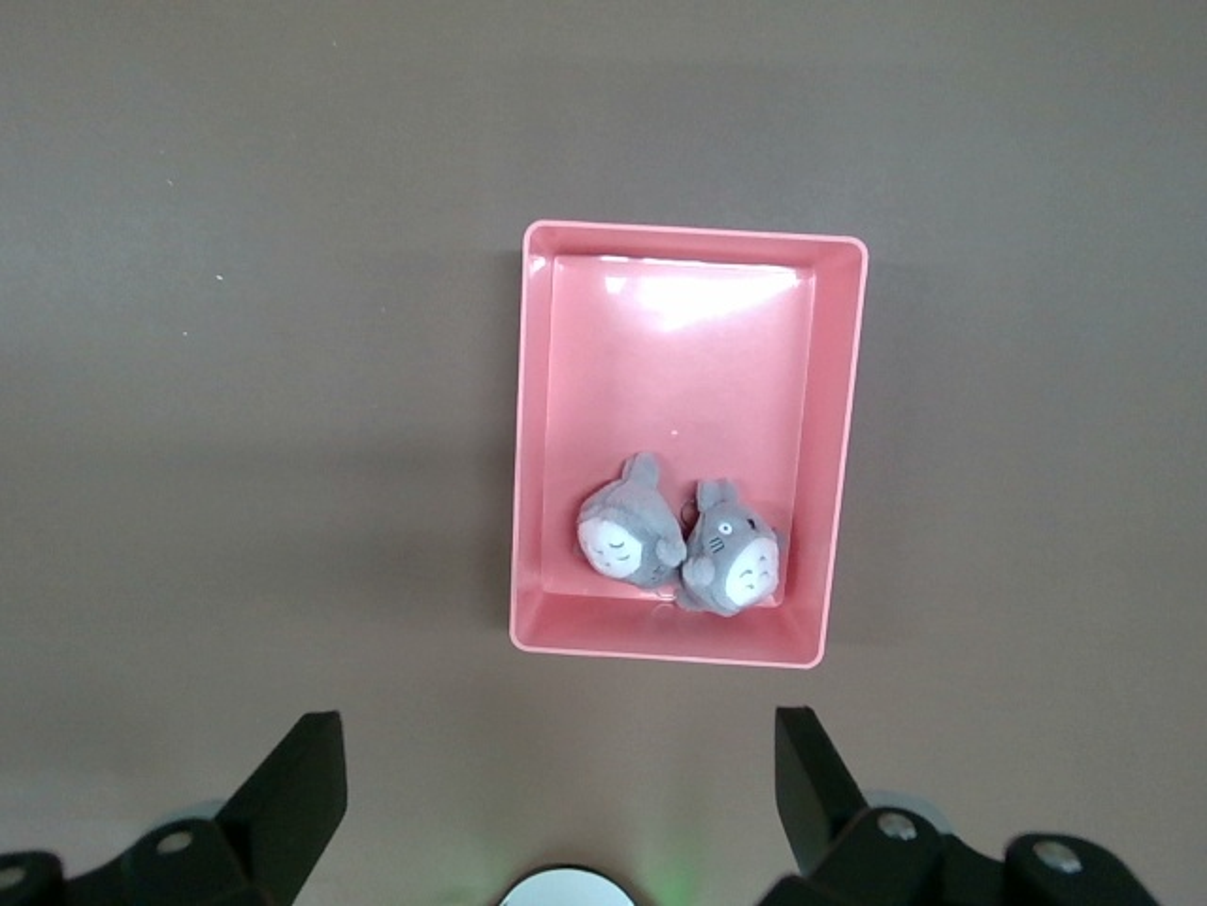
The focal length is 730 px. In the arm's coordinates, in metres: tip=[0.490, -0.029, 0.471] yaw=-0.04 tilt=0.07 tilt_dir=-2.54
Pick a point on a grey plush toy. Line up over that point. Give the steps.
Grey plush toy: pixel (730, 570)
Spot straight below the gripper: (620, 437)
Offset right in the image ≈ 0.086 m
Offset up in the image ≈ -0.095 m
Image right, in the arm's axes = (cos(yaw), sin(yaw)) = (cos(-0.04), sin(-0.04)) = (0.999, -0.040)
Image up, in the arm's axes = (-sin(yaw), cos(yaw)) = (0.040, 0.999)
Move = offset right · image right + offset up · image up = 0.086 · (0.999, -0.040) + (-0.095) · (0.040, 0.999) = (0.082, -0.098) m
Goal = tip + move = (0.490, -0.029) + (0.082, -0.098) = (0.572, -0.127) m
Length of the move = √(0.082² + (-0.098)²) = 0.128 m
Lined up before moving (within 0.02 m)? 0.128 ≥ 0.02, so no
